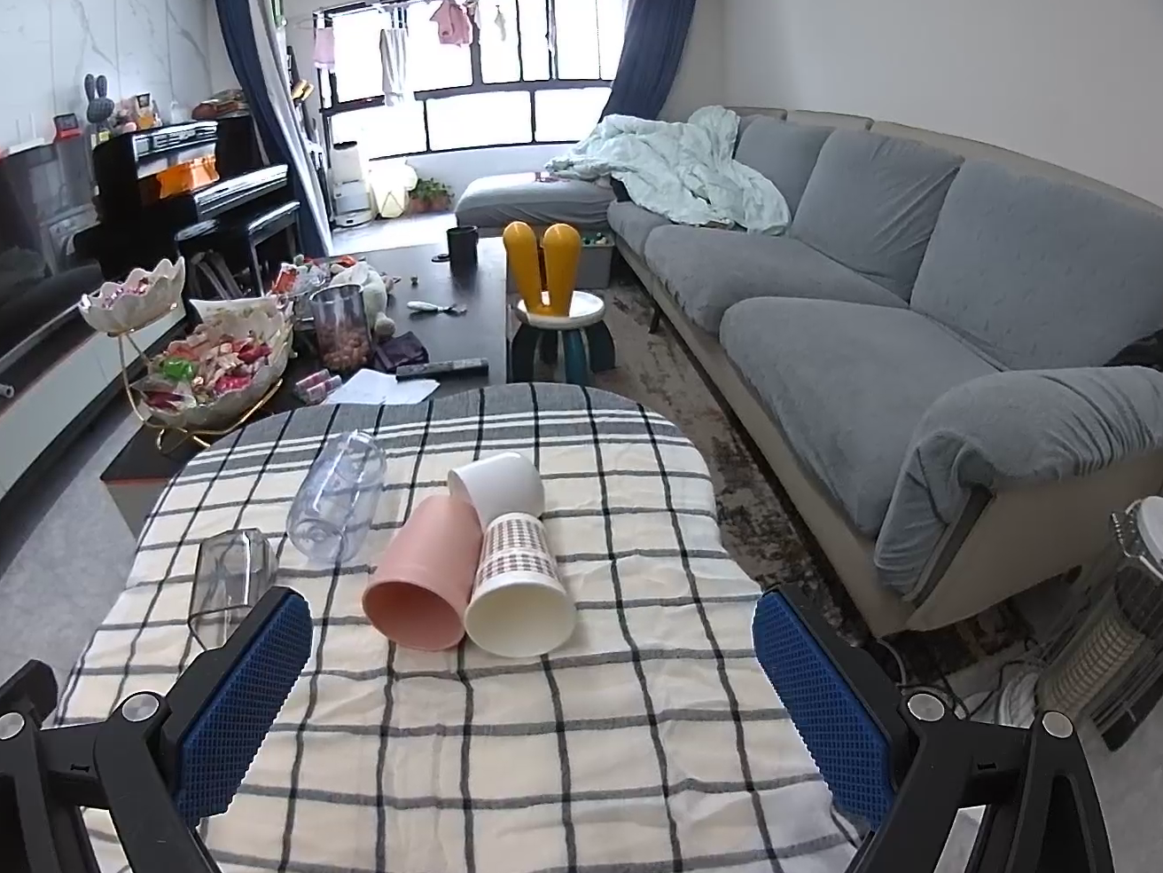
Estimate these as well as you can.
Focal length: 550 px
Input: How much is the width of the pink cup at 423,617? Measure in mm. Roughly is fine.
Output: Approximately 64 millimetres
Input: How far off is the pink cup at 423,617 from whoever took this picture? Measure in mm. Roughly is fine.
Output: Approximately 369 millimetres
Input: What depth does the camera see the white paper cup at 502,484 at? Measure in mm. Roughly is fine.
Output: Approximately 430 millimetres
